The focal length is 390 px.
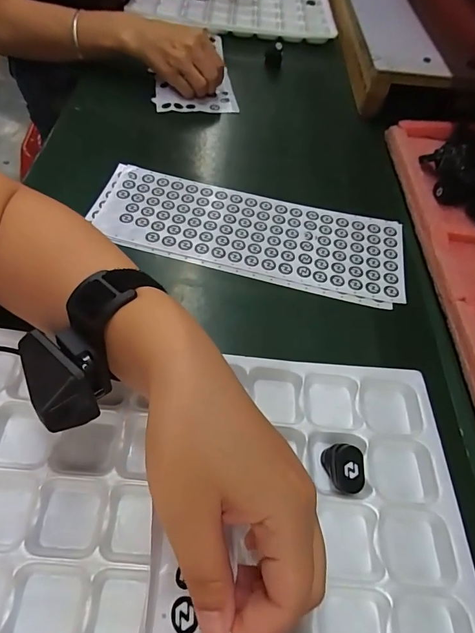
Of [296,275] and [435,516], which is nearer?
[435,516]

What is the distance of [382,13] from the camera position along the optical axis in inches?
26.78

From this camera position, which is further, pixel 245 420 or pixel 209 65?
pixel 209 65

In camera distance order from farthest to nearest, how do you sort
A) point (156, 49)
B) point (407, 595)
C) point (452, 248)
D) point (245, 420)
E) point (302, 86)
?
point (302, 86)
point (156, 49)
point (452, 248)
point (407, 595)
point (245, 420)

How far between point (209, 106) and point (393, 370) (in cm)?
42.1

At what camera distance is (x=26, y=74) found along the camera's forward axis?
27.80 inches

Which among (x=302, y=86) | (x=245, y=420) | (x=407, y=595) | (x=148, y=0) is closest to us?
(x=245, y=420)

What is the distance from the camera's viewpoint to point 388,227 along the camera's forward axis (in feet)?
1.371

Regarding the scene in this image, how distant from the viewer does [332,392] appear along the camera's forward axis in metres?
0.312

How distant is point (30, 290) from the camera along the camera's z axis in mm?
279

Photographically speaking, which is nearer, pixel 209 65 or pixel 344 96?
pixel 209 65

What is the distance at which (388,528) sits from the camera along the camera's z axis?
256 millimetres

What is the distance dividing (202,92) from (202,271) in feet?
0.983

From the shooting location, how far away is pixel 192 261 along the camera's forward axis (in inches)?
14.64

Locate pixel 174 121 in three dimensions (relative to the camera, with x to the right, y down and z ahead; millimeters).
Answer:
(-86, -263, 516)

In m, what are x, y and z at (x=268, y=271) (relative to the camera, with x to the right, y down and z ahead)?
(0.029, -0.044, 0.374)

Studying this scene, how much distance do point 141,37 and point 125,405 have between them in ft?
1.550

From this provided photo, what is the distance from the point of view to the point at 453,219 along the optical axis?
1.417ft

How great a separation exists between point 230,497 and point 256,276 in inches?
9.39

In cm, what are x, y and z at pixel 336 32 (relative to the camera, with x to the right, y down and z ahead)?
(16.0, -46.4, 63.4)

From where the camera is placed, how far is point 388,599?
232 millimetres

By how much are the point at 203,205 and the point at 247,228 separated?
0.055 metres

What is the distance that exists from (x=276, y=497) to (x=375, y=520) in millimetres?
132
